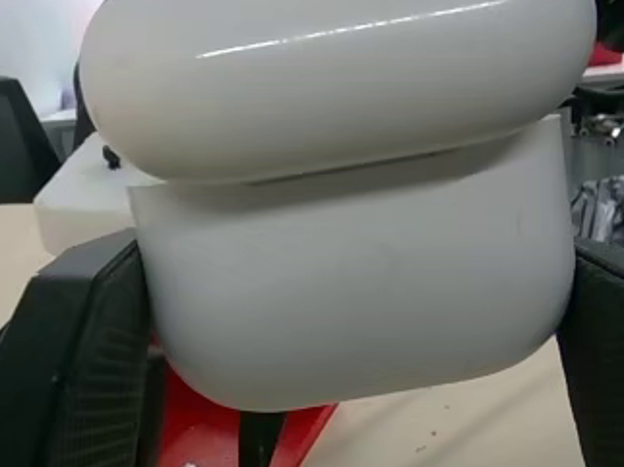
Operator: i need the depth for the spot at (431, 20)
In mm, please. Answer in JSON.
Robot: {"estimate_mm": 75}
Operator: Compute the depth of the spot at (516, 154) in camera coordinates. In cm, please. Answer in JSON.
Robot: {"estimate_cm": 8.5}
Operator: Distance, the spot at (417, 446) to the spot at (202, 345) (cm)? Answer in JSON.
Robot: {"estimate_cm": 26.2}
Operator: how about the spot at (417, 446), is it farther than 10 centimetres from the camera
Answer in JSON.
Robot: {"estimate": true}
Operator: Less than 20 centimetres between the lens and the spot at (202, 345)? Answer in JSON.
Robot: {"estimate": true}
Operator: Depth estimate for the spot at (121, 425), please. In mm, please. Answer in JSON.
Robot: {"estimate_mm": 78}
